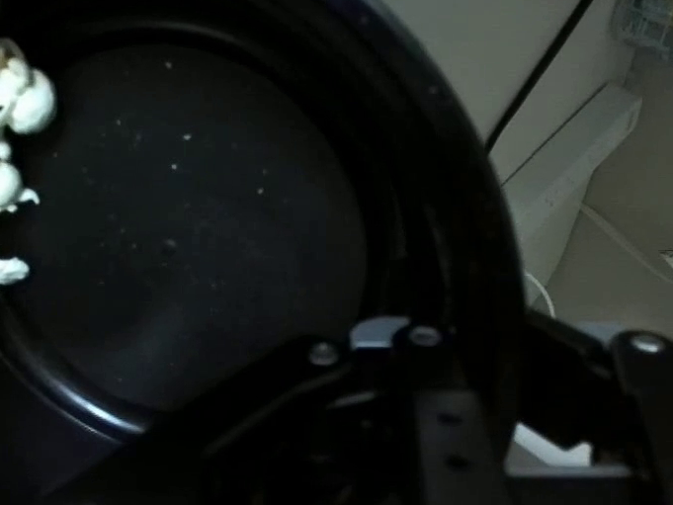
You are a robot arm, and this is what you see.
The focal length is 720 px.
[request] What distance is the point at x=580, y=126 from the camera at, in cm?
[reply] 64.0 cm or so.
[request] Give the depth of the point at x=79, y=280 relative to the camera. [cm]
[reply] It's roughly 19.9 cm from the lens.
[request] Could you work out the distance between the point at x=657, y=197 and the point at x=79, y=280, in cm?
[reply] roughly 67.0 cm
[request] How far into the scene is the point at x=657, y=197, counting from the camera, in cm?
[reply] It's roughly 73.9 cm from the lens.
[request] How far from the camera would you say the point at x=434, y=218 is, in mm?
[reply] 139 mm from the camera.
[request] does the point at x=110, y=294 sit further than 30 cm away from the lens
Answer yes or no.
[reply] No
